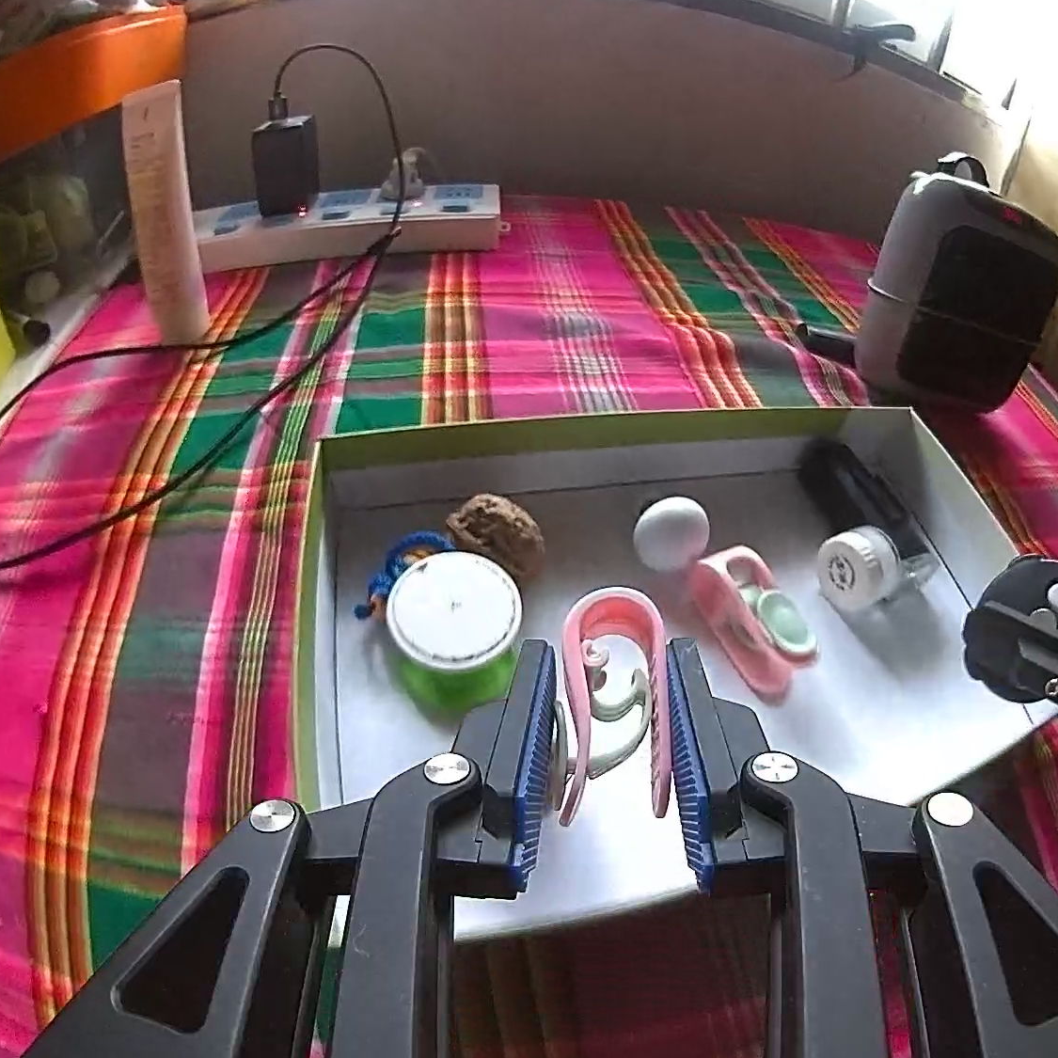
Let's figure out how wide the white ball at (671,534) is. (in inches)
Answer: About 1.0 inches.
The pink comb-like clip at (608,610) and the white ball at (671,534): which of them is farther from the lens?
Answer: The white ball.
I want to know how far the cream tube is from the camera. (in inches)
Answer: About 7.4 inches.
